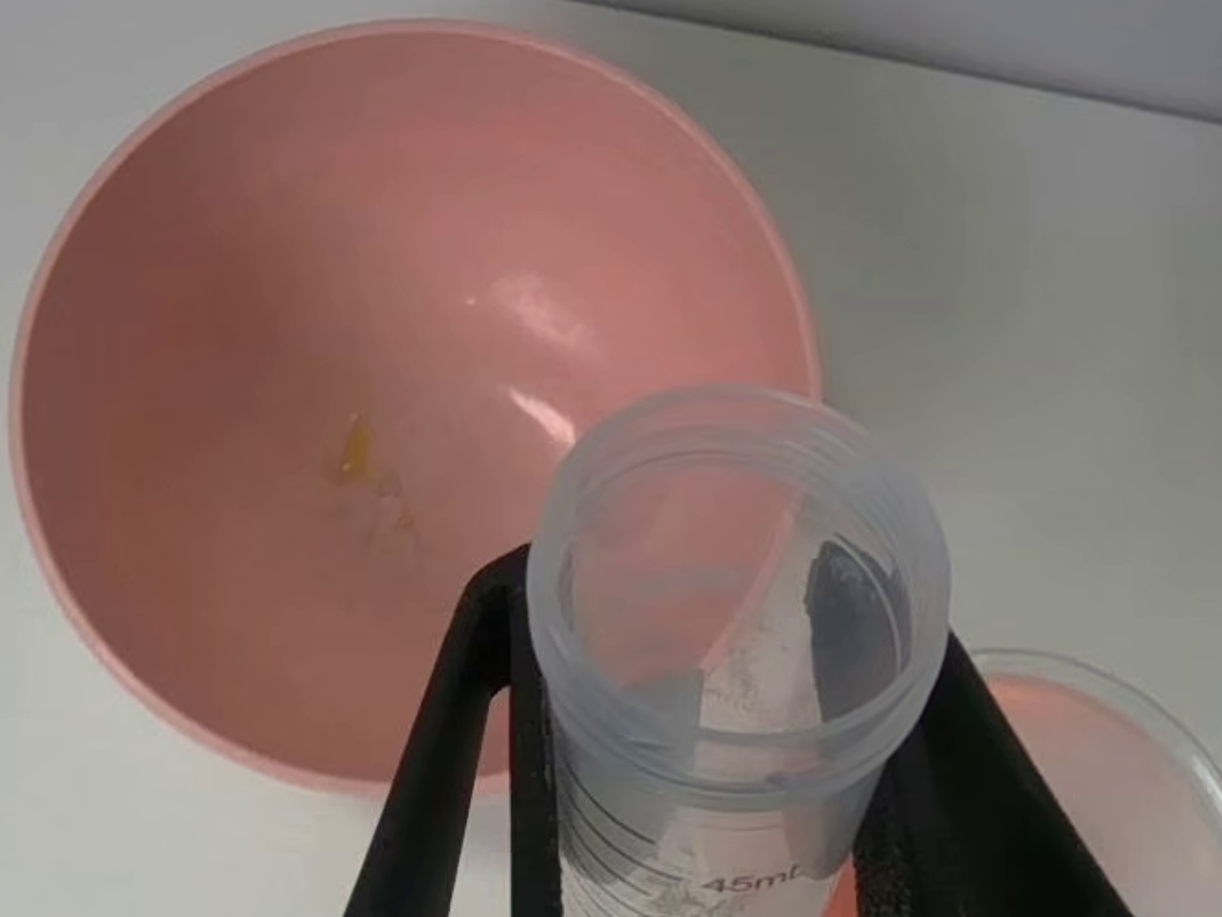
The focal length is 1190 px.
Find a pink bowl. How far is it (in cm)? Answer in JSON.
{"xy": [421, 243], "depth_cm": 27.1}
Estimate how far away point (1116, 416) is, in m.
0.30
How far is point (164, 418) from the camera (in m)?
0.26
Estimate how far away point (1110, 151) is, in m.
0.31
